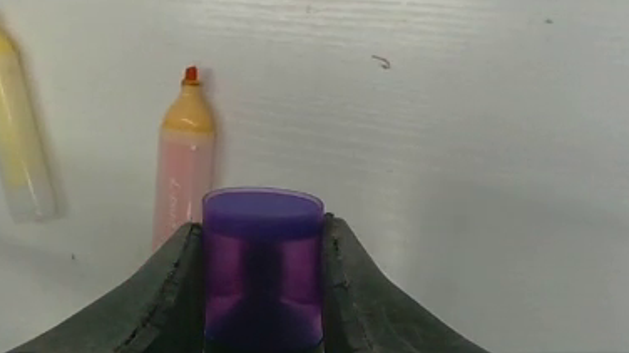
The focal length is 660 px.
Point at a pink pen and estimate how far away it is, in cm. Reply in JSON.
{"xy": [188, 129], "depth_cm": 26.5}
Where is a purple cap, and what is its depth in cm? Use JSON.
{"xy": [261, 233], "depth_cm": 13.3}
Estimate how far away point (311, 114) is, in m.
0.26
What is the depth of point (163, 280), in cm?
10.5
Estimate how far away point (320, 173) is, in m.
0.26
